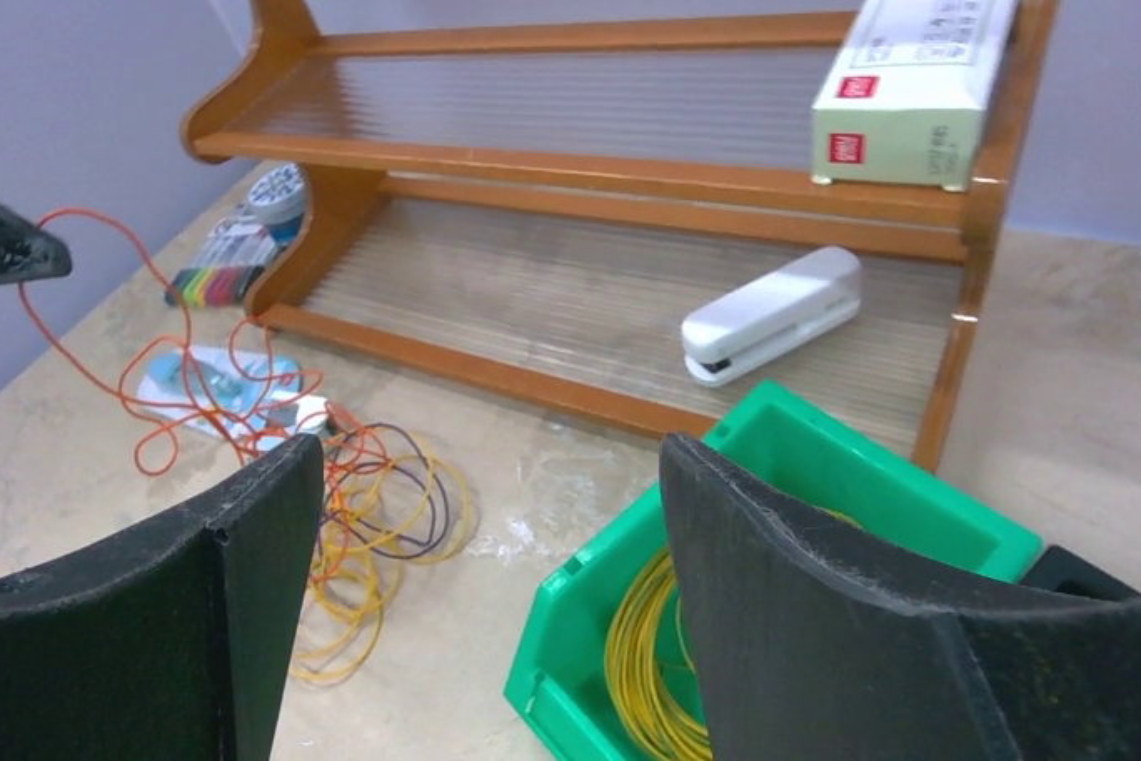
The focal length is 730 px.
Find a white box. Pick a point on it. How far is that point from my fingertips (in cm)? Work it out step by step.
Where the fingertips would meet: at (489, 446), depth ~ 15.0 cm
White box: at (903, 97), depth ~ 25.5 cm
Forward = object depth - fingertip depth = 25.5 - 15.0 = 10.5 cm
Right of the fingertips ~ 14.6 cm
Down from the fingertips ~ -11.3 cm
Straight-line distance = sqrt(forward**2 + right**2 + down**2) = sqrt(10.5**2 + 14.6**2 + (-11.3)**2) = 21.2 cm
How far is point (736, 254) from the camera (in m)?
0.494
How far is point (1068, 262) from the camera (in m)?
0.414
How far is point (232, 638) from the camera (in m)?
0.097
